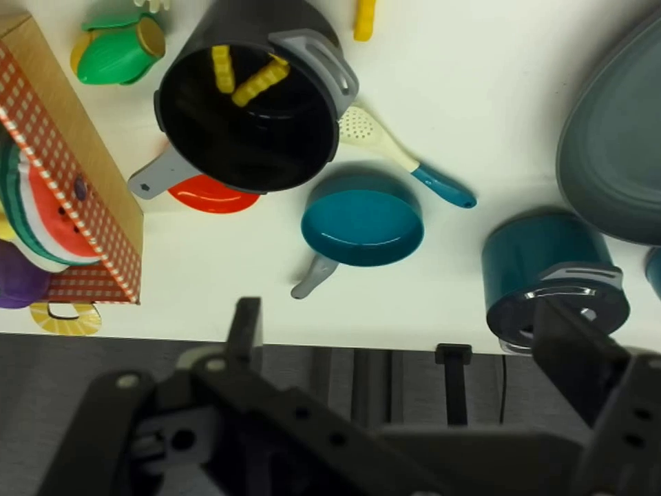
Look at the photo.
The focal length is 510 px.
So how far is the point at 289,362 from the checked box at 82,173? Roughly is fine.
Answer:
Straight line: 86 cm.
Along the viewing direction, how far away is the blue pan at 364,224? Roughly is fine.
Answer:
51 cm from the camera.
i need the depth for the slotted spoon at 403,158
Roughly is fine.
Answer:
The slotted spoon at 403,158 sits about 44 cm away.
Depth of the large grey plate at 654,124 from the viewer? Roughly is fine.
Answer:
Close to 40 cm.
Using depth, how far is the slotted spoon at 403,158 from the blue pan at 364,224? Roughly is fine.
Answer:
Roughly 10 cm in a straight line.
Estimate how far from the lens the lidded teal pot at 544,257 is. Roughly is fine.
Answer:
The camera is 46 cm from the lidded teal pot at 544,257.
